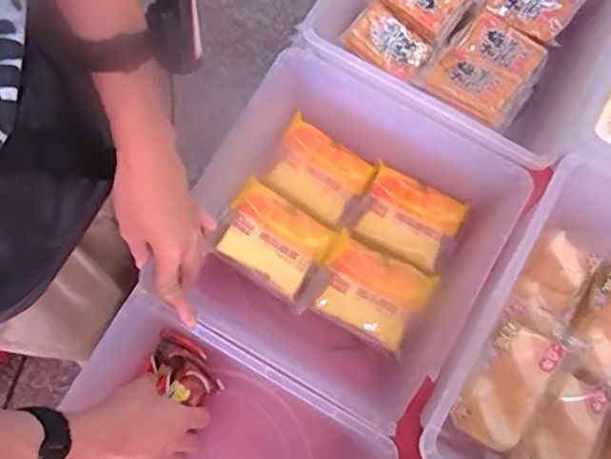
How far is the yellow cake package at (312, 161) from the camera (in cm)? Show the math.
Edge pixels: (280, 139), (359, 195)
True size: about 11.8 cm
Size in the image = sqrt((359 - 280)^2 + (195 - 139)^2) = 97 px
Focal length: about 580 px
Depth = focal length * true size / size in the image = 580 * 11.8 / 97 = 70.6 cm
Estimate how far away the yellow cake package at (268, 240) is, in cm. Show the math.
Edge pixels: (227, 207), (318, 267)
True size: about 12.7 cm
Size in the image = sqrt((318 - 227)^2 + (267 - 207)^2) = 109 px
Depth = focal length * true size / size in the image = 580 * 12.7 / 109 = 67.6 cm
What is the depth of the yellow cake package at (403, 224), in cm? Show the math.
Edge pixels: (364, 196), (451, 240)
True size: about 11.9 cm
Size in the image = sqrt((451 - 364)^2 + (240 - 196)^2) = 97 px
Depth = focal length * true size / size in the image = 580 * 11.9 / 97 = 71.2 cm
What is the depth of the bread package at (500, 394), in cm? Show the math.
Edge pixels: (533, 331), (475, 440)
True size: about 11.3 cm
Size in the image = sqrt((533 - 475)^2 + (440 - 331)^2) = 123 px
Depth = focal length * true size / size in the image = 580 * 11.3 / 123 = 53.3 cm
